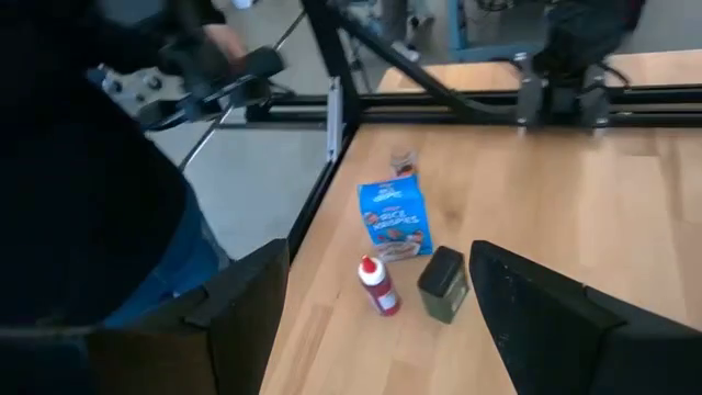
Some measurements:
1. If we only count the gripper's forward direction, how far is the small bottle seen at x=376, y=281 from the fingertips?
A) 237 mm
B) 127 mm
A)
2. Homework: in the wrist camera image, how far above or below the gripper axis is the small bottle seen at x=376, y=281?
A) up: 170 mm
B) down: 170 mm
B)
